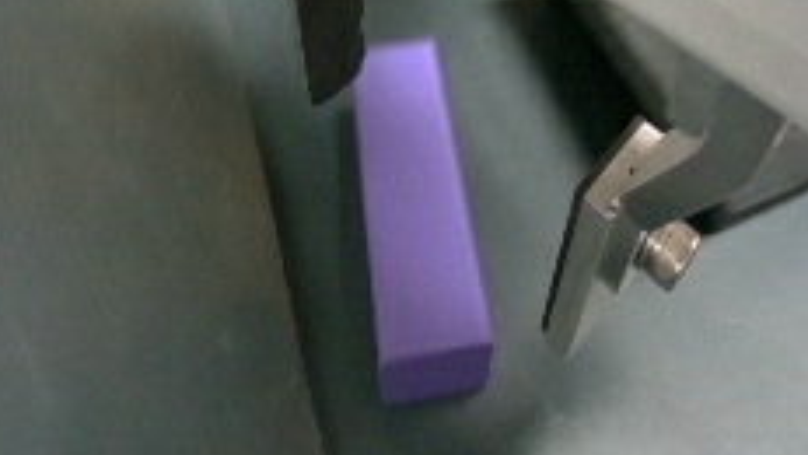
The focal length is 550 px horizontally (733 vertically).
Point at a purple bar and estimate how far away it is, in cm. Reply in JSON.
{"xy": [431, 309], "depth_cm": 15.5}
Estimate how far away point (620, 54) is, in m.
0.203
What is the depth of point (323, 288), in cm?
18.4
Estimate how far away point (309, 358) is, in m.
0.172
